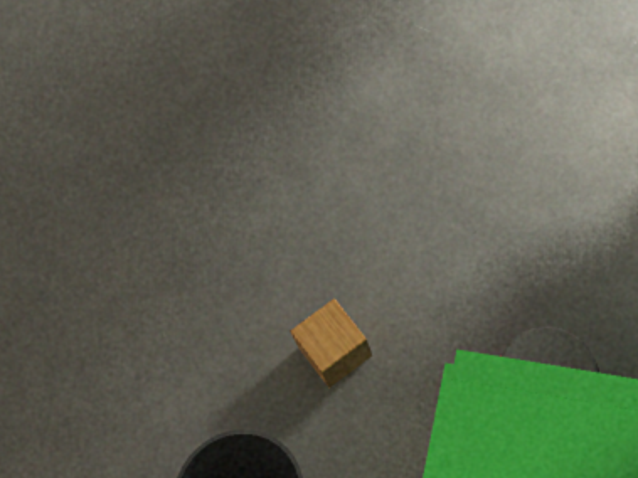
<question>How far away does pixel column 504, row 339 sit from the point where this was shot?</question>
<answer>104.1 centimeters</answer>
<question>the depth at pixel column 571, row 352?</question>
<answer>92.8 centimeters</answer>
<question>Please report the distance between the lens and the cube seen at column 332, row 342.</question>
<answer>101.6 centimeters</answer>
